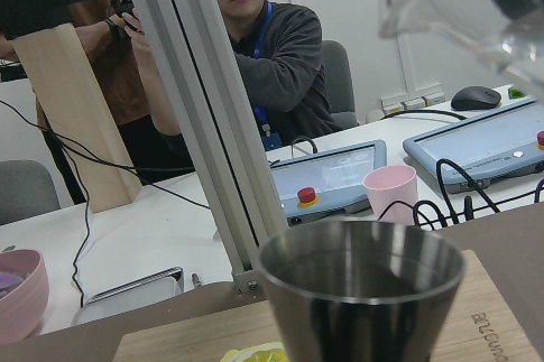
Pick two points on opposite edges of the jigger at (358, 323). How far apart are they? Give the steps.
Actual span ≈ 3.3 cm
Edges: (277, 323), (444, 323)
Apparent span = 444 − 277 = 167 px
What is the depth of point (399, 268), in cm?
12.4
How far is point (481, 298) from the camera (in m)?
0.401
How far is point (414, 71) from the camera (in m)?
2.439
